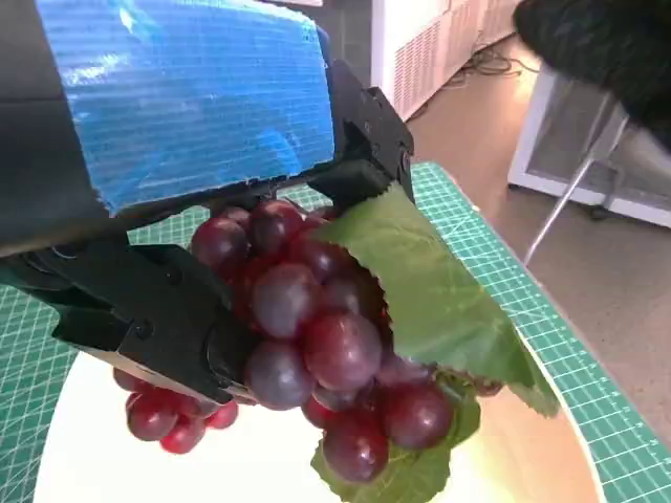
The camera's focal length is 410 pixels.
distant one of pixel (516, 125), pixel (664, 359) = pixel (516, 125)
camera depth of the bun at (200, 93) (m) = Not in the image
camera-to-plate at (85, 461) distance (m) = 0.2
